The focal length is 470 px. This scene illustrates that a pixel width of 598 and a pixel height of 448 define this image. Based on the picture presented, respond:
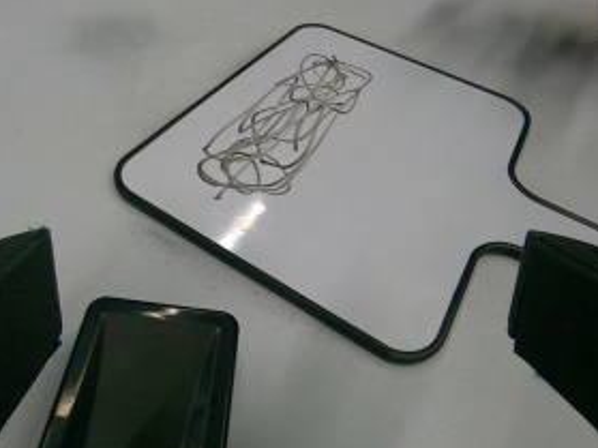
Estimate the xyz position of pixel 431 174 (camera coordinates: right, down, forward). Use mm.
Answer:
(67, -25, 248)

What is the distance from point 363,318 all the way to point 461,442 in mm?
52

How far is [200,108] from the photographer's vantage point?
0.25 m

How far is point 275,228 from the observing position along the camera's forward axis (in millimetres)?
207

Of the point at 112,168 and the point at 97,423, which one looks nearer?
the point at 97,423

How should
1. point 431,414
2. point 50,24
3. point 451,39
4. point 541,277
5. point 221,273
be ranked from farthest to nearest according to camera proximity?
point 451,39, point 50,24, point 221,273, point 431,414, point 541,277

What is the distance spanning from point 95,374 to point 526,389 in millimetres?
153

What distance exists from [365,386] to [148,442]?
0.08 metres

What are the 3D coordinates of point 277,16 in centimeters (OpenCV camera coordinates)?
(-1.6, -15.4, 34.1)

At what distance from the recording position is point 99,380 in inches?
5.01

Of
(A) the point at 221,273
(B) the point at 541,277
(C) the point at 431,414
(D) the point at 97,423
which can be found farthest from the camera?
(A) the point at 221,273

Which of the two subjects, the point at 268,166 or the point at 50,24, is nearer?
the point at 268,166

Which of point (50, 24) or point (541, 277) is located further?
point (50, 24)

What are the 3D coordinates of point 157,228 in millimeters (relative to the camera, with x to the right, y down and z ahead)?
(-62, 2, 199)

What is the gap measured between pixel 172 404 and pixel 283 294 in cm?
7.0

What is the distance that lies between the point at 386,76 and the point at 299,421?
0.727 ft

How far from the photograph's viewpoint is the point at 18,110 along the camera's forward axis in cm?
23.2

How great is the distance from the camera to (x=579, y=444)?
174 mm

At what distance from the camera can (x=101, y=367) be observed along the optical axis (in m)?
0.13

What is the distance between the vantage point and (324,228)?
0.695ft

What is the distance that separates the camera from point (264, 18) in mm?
335

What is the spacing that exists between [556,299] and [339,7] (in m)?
0.33

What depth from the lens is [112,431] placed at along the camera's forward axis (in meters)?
0.12
